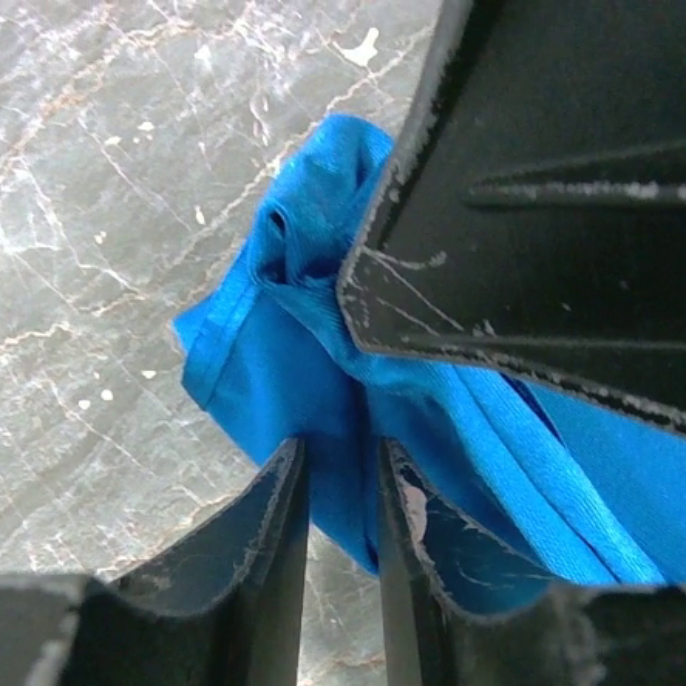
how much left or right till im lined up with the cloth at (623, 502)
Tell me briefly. My estimate is 6.7 centimeters right.
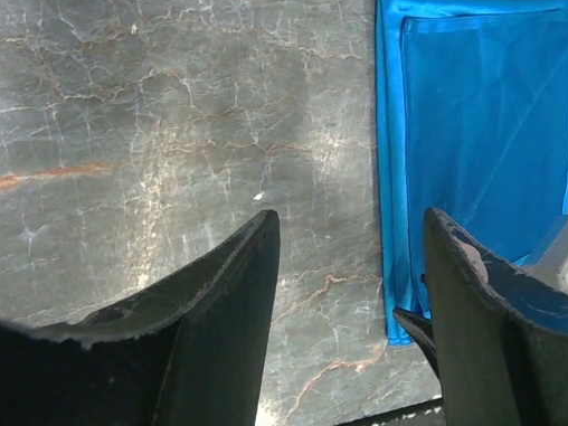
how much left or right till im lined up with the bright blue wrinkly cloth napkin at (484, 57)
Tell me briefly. My estimate is 9.6 centimeters right.
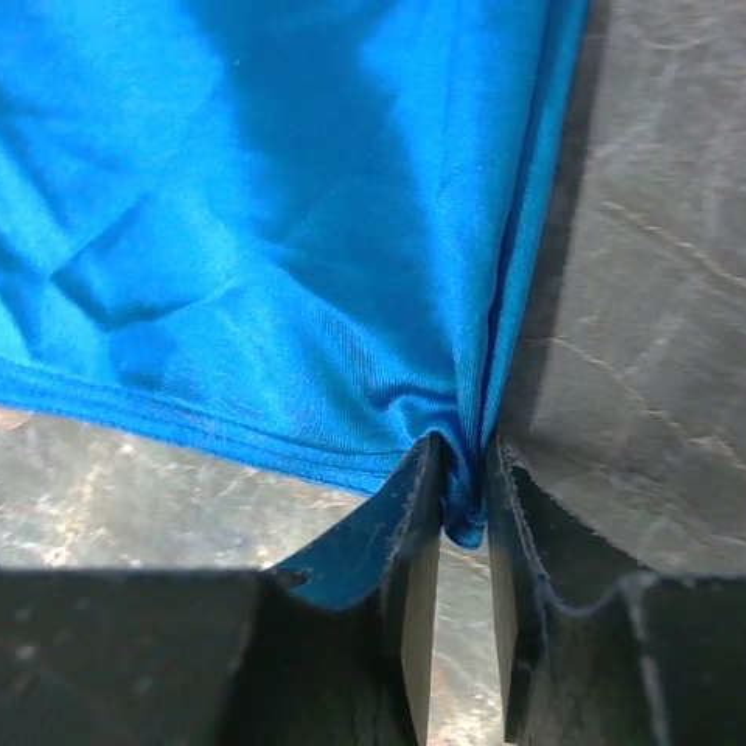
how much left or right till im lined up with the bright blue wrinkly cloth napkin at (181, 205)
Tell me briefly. My estimate is 7.0 centimeters left.
